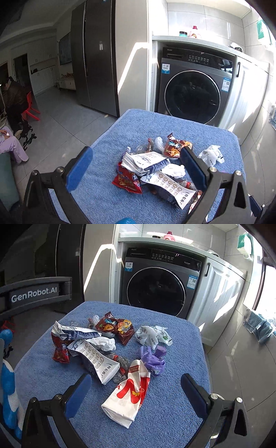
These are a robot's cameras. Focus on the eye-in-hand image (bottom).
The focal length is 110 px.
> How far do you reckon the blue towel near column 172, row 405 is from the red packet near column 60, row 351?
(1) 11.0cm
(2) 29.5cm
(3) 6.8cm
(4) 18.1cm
2
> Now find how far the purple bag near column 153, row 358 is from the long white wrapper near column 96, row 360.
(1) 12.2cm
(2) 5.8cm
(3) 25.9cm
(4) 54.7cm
1
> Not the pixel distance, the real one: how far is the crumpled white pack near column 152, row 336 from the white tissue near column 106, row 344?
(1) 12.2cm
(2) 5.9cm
1
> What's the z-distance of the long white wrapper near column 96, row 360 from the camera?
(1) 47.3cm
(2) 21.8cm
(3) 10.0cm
2
